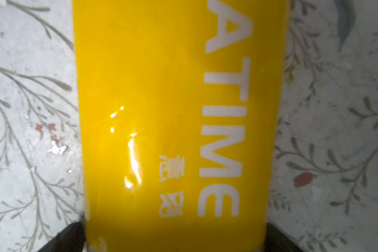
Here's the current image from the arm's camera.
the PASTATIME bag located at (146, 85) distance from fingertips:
0.074 meters
